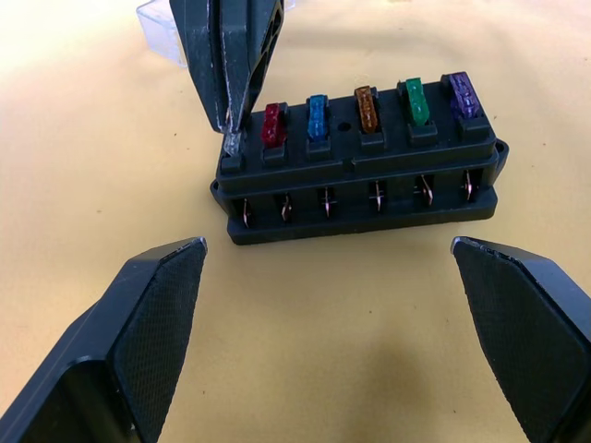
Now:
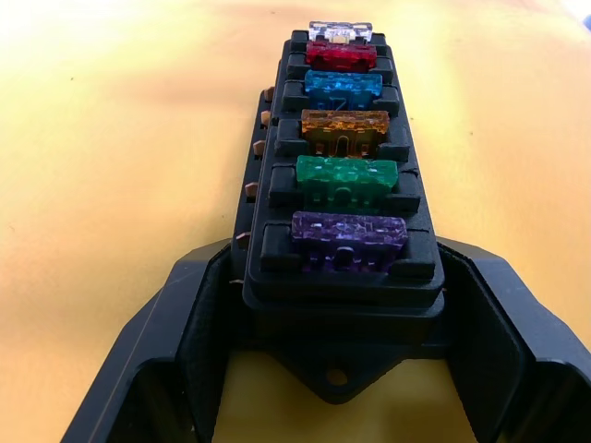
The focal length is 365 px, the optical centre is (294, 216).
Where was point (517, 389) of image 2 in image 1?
on the gripper
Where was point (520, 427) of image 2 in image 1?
on the gripper
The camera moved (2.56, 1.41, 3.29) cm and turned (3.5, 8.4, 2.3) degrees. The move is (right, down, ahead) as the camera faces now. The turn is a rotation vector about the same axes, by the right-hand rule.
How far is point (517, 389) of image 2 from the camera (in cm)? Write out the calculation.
Same point in image 1: it moves with the camera, so can't triangulate
Depth by eye: about 5.8 cm
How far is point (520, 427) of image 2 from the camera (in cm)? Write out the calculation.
Same point in image 1: it moves with the camera, so can't triangulate
Depth by eye: about 6.1 cm
